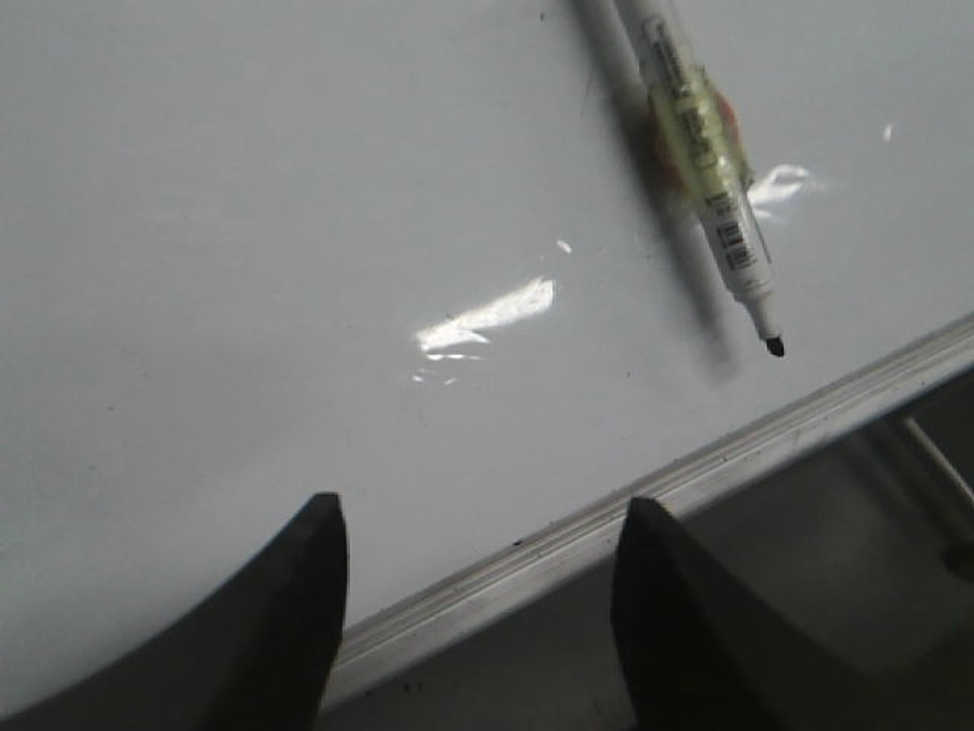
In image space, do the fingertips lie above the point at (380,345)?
No.
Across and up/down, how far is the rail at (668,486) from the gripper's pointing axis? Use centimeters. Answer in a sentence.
The alignment correction needed for the rail at (668,486) in the gripper's own frame is 6.3 cm right and 6.4 cm down.
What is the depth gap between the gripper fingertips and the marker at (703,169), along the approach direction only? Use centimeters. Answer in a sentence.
Depth-wise, along the approach, the marker at (703,169) lies in front of the fingers by 12.2 cm.
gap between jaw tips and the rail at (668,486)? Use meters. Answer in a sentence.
Measured from the fingertips, the rail at (668,486) is 0.149 m away.
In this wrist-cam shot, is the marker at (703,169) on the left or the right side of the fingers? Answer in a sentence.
Measured against the claw, the marker at (703,169) lies right.
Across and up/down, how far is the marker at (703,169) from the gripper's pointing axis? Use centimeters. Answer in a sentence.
The sideways and vertical offset from the gripper's axis to the marker at (703,169) is 6.4 cm right and 4.0 cm up.
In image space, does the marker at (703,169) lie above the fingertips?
Yes.
